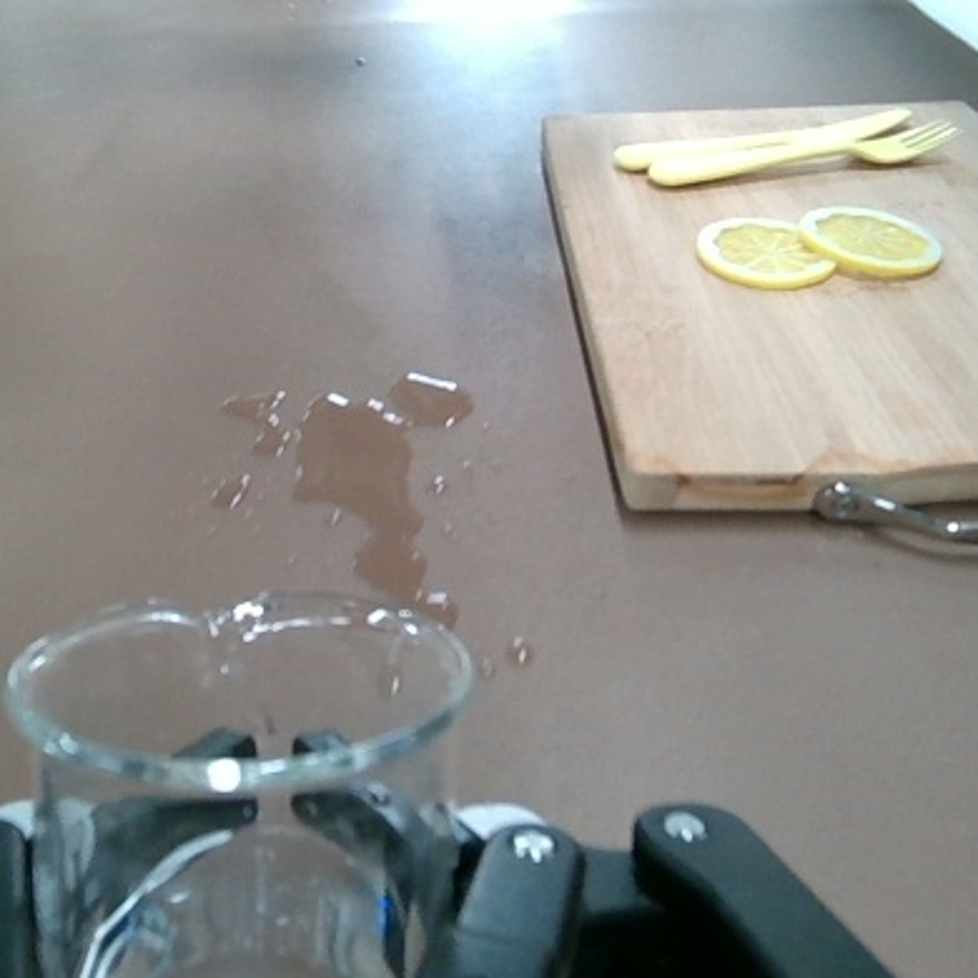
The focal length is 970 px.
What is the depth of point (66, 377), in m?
0.417
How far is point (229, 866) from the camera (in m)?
0.111
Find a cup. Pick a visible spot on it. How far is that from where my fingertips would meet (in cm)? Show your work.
Where the fingertips would meet: at (285, 759), depth ≈ 16.4 cm
Cup: at (247, 826), depth ≈ 11.2 cm
Forward = object depth - fingertip depth = 11.2 - 16.4 = -5.2 cm
Right of the fingertips ≈ -0.1 cm
Down from the fingertips ≈ -1.1 cm
Distance = √(forward² + right² + down²) = √((-5.2)² + (-0.1)² + (-1.1)²) = 5.3 cm
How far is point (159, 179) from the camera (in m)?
0.587
